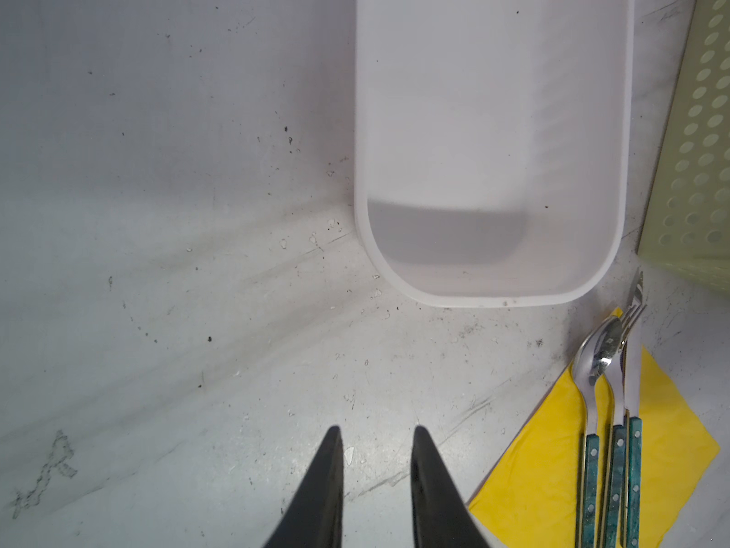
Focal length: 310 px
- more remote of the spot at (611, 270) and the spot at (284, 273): The spot at (611, 270)
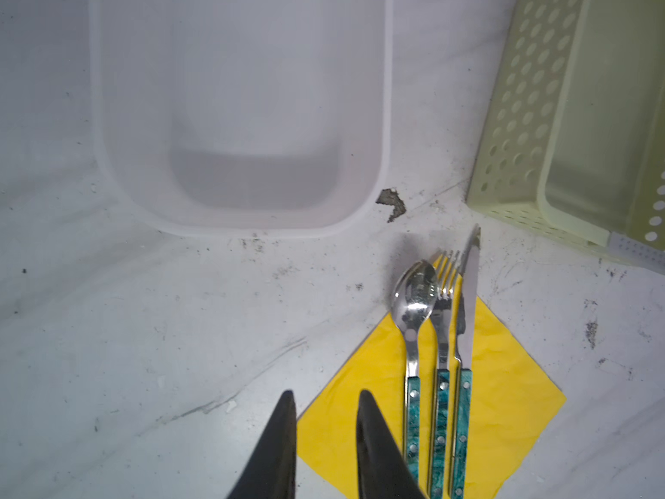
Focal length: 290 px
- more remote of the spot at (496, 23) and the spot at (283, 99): The spot at (496, 23)
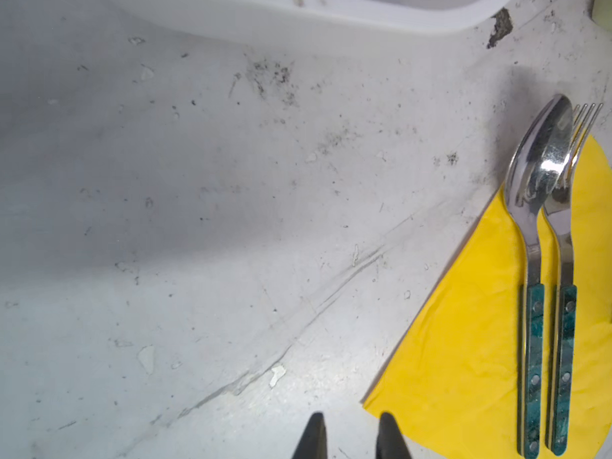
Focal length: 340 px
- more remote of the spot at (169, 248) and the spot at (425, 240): The spot at (425, 240)
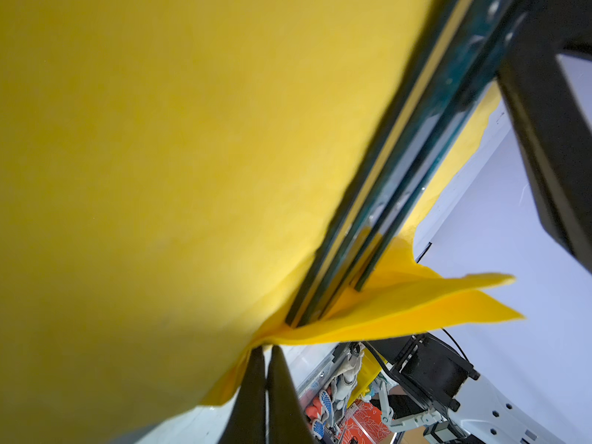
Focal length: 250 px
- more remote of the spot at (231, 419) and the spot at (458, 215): The spot at (458, 215)
